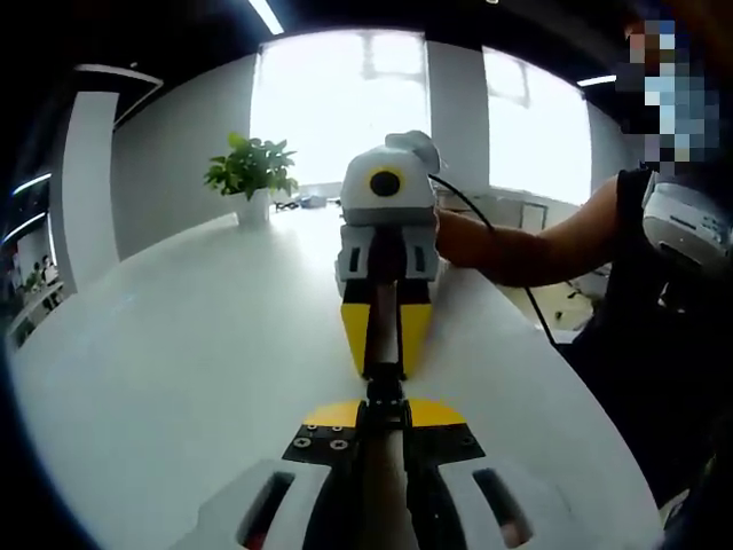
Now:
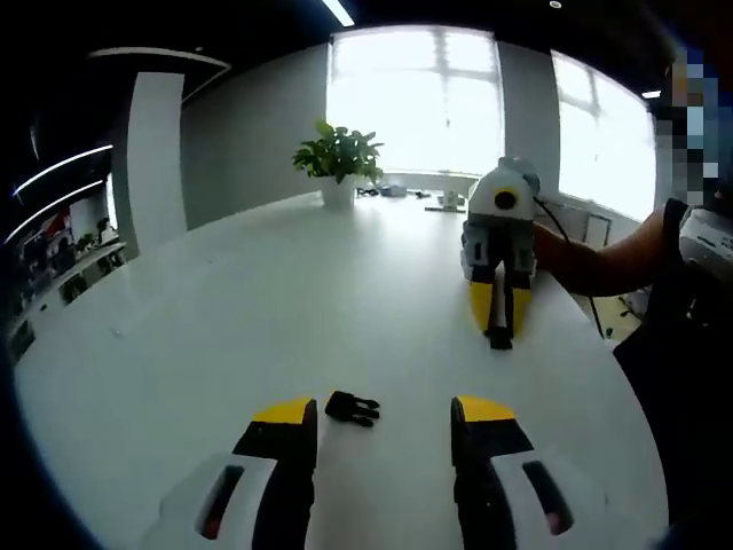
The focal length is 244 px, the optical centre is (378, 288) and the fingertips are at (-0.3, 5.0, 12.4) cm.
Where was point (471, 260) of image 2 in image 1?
[344, 273]
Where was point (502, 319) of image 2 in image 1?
[393, 348]
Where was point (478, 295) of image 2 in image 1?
[351, 320]
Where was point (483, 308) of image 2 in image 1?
[359, 339]
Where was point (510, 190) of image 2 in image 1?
[390, 169]
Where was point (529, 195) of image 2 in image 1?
[423, 173]
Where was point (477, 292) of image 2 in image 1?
[349, 317]
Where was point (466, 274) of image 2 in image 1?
[340, 292]
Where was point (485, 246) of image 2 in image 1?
[364, 252]
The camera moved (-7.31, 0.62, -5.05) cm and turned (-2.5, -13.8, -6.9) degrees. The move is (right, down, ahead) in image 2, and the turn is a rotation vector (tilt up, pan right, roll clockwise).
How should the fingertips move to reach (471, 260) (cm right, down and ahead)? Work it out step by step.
Same point in image 1: (344, 273)
Lens distortion: small
With the camera's turn undone = (344, 273) rotated by (2.5, 13.8, 6.9) degrees = (406, 262)
Disparity in x = 406 - 471 = -65 px
Pixels from centre = 406 - 378 = 28 px
Depth = (focal length * move right - pixels from centre * move ahead) / disparity = (244 * (-7.31) - 28 * (-5.05)) / (-65) = (-1783.64 - (-141.4)) / (-65) = -1642.24 / (-65) = 25.3 cm
Right of the camera ~ 10.2 cm
Down from the camera ~ -3.1 cm
Offset = (right, down, depth) - fingertips = (10.2, -3.1, 25.3) - (-0.3, 5.0, 12.4) = (10.5, -8.1, 12.9) cm
If I closed now, would that point be between the fingertips? no
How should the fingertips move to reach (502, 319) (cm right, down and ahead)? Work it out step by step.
Same point in image 1: (393, 348)
Lens distortion: too large to triangulate
Depth ~ 23.0 cm
Right of the camera ~ 12.9 cm
Down from the camera ~ 3.1 cm
Offset = (right, down, depth) - fingertips = (12.9, 3.1, 23.0) - (-0.3, 5.0, 12.4) = (13.2, -1.9, 10.6) cm
If I closed now, would that point be between the fingertips? no
